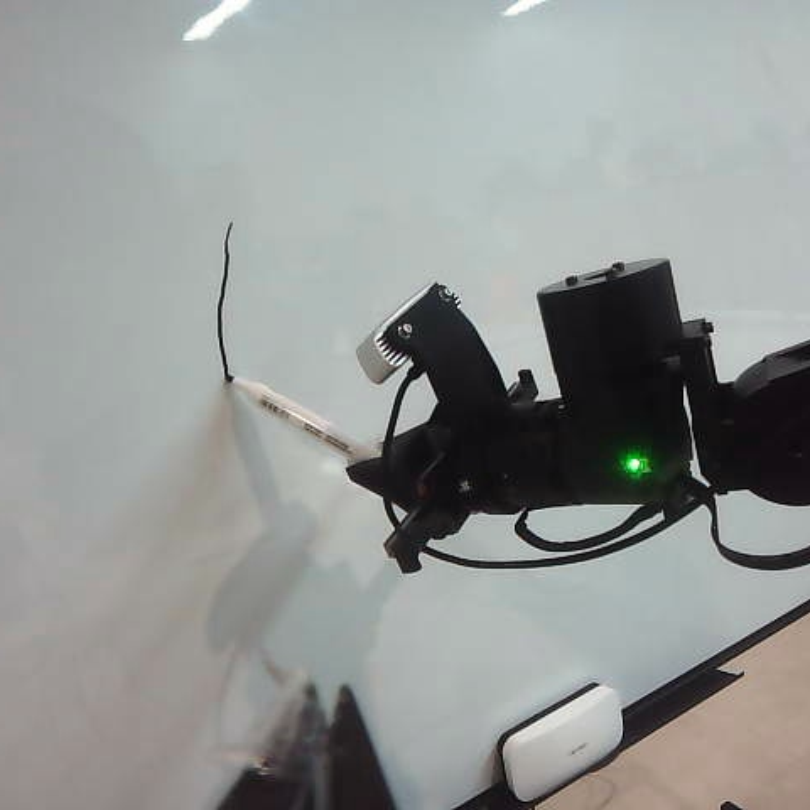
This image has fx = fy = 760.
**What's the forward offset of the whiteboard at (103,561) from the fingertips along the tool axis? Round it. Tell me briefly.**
Around 32 cm forward.

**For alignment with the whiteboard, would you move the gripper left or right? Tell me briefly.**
Left!

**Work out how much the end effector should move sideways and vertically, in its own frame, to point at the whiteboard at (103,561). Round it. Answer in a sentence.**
Move 19 cm left and 25 cm down.

